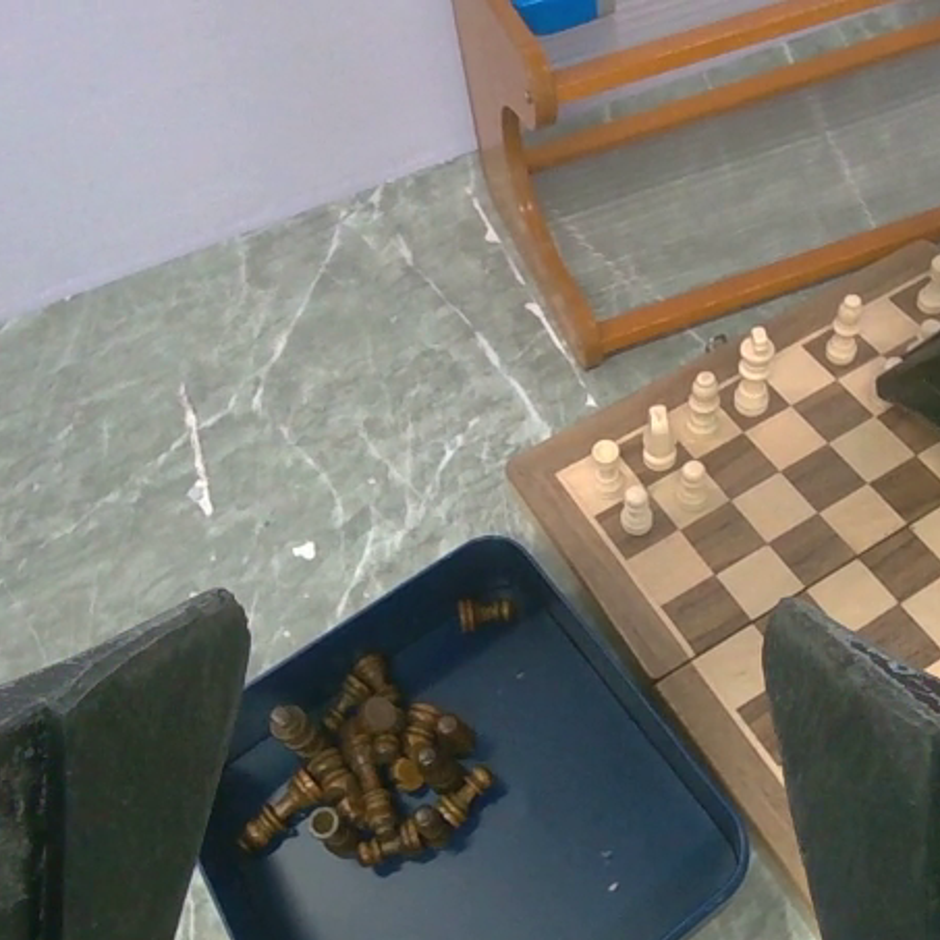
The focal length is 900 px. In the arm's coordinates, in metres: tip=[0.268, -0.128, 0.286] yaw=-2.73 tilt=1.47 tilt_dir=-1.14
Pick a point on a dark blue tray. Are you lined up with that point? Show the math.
Dark blue tray: pixel (604, 841)
Spot straight below the gripper: (586, 903)
Error right in the image ≈ 0.009 m
Error up in the image ≈ 0.026 m
Image right, in the arm's axes = (cos(yaw), sin(yaw)) = (cos(-2.73), sin(-2.73)) = (-0.916, -0.400)
Image up, in the arm's axes = (-sin(yaw), cos(yaw)) = (0.400, -0.916)
Move = error right × image right + error up × image up = 0.009 × (-0.916, -0.400) + 0.026 × (0.400, -0.916) = (0.002, -0.027) m
Target = tip + move = (0.268, -0.128) + (0.002, -0.027) = (0.270, -0.155) m
Distance to move = √(0.002² + (-0.027)²) = 0.027 m
Lined up (within 0.02 m)? 0.027 ≥ 0.02, so no
